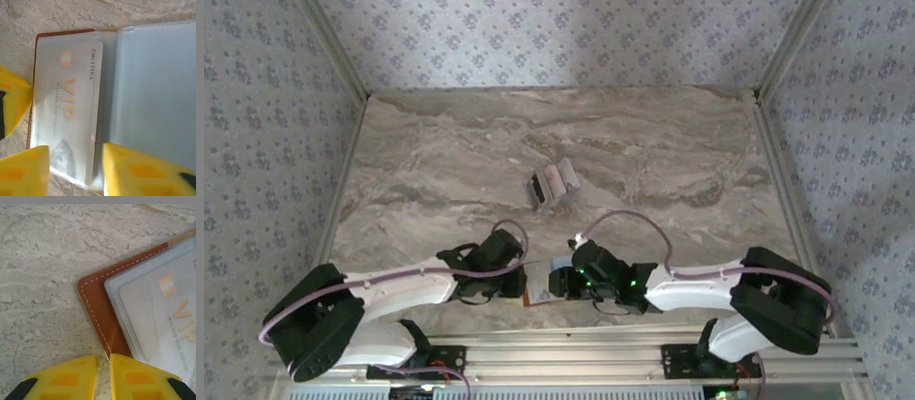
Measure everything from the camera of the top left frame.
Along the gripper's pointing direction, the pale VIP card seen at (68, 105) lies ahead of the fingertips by 3.6 centimeters.
